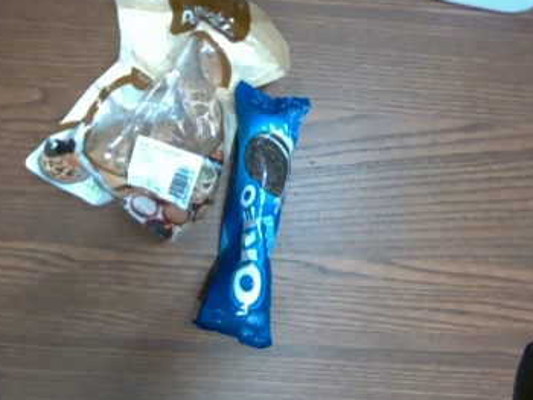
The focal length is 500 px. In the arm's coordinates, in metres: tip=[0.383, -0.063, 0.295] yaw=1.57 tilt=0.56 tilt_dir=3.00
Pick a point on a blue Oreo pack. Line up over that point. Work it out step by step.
Blue Oreo pack: pixel (236, 306)
Going straight down, the gripper lands at: (211, 272)
Offset right in the picture ≈ 0.018 m
Offset up in the picture ≈ -0.023 m
Picture right, in the arm's axes = (cos(yaw), sin(yaw)) = (cos(1.57), sin(1.57)) = (0.001, 1.000)
Picture up, in the arm's axes = (-sin(yaw), cos(yaw)) = (-1.000, 0.001)
Move = offset right * picture right + offset up * picture up = 0.018 * (0.001, 1.000) + (-0.023) * (-1.000, 0.001) = (0.023, 0.018) m
Goal = tip + move = (0.383, -0.063) + (0.023, 0.018) = (0.406, -0.045) m
Length of the move = sqrt(0.023^2 + 0.018^2) = 0.029 m
Lined up before moving (within 0.02 m)? 0.029 >= 0.02, so no
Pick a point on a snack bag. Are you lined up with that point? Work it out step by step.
Snack bag: pixel (203, 41)
Going straight down, the gripper lands at: (211, 272)
Offset right in the picture ≈ -0.010 m
Offset up in the picture ≈ 0.172 m
Picture right, in the arm's axes = (cos(yaw), sin(yaw)) = (cos(1.57), sin(1.57)) = (0.001, 1.000)
Picture up, in the arm's axes = (-sin(yaw), cos(yaw)) = (-1.000, 0.001)
Move = offset right * picture right + offset up * picture up = -0.010 * (0.001, 1.000) + 0.172 * (-1.000, 0.001) = (-0.172, -0.010) m
Goal = tip + move = (0.383, -0.063) + (-0.172, -0.010) = (0.211, -0.073) m
Length of the move = sqrt((-0.172)^2 + (-0.010)^2) = 0.172 m
Lined up (within 0.02 m)? 0.172 >= 0.02, so no
